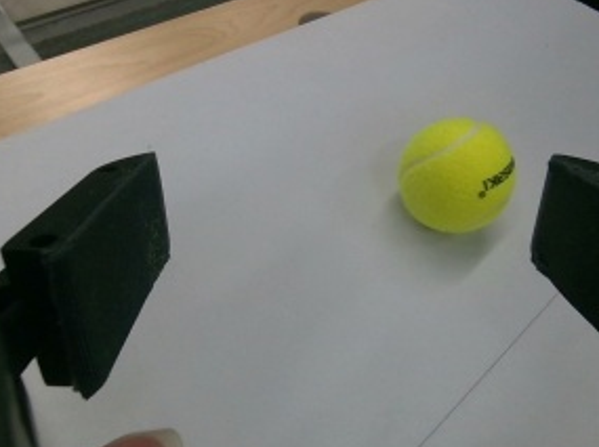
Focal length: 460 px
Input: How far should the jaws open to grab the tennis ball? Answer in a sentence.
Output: From the image, the width of the tennis ball is estimated at 63 millimeters.
